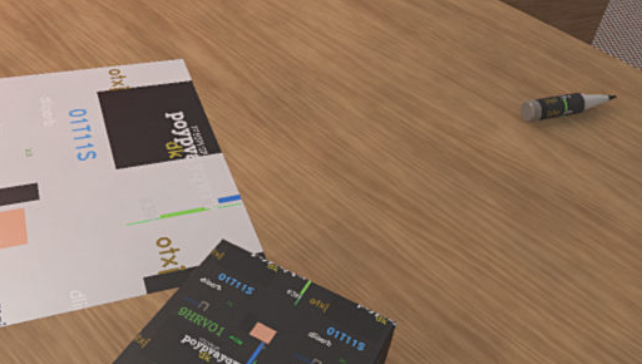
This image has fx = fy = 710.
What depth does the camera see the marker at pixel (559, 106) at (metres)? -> 0.520m
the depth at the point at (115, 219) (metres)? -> 0.405m
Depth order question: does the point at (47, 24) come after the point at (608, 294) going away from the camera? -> Yep
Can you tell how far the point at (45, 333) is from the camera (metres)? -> 0.347m
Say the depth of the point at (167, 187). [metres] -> 0.428m
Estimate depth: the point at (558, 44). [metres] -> 0.615m
